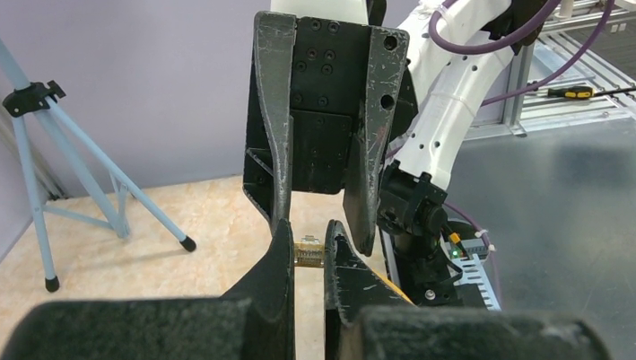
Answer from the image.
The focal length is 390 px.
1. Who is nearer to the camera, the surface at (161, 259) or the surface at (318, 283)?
the surface at (318, 283)
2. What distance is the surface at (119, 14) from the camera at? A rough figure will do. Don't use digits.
six hundred sixty-three millimetres
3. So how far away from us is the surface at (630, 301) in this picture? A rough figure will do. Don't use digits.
four hundred seventy-four millimetres
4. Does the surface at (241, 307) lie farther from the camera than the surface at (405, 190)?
no
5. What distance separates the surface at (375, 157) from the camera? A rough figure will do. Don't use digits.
one hundred eighty-seven millimetres
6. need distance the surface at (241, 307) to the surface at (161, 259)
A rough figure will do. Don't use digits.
six hundred eighty-eight millimetres
